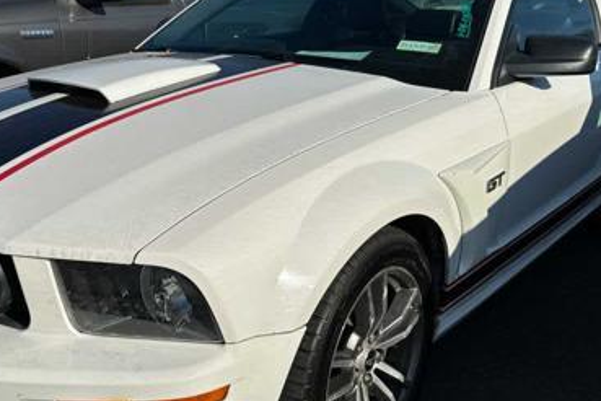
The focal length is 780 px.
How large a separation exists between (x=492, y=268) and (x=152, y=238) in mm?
1650

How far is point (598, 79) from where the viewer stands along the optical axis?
370 cm

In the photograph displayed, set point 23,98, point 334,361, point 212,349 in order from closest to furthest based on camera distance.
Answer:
point 212,349 < point 334,361 < point 23,98

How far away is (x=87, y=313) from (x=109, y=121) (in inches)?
29.2

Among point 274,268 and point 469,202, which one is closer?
point 274,268

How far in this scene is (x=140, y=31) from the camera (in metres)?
5.50

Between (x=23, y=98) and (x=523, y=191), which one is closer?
(x=23, y=98)

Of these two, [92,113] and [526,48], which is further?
[526,48]

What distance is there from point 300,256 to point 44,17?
12.3ft

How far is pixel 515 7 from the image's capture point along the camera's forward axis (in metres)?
3.12

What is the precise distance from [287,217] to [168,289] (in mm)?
337

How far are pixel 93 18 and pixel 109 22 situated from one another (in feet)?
0.45

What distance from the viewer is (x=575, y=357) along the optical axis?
10.7 ft

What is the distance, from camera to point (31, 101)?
99.2 inches

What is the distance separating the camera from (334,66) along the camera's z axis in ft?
9.71

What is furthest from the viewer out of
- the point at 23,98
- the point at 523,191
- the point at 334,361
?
the point at 523,191

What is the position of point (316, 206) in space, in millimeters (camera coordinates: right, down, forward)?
(39, 14, 1955)

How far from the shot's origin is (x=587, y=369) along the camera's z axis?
3169 mm

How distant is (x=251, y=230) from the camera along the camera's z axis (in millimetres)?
1791

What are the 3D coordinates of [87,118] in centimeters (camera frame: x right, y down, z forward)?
(-65, -25, 233)

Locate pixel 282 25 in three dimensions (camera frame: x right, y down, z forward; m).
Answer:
(-0.08, -0.74, 3.32)

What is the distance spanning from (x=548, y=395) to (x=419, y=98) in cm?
121

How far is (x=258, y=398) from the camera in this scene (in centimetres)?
180
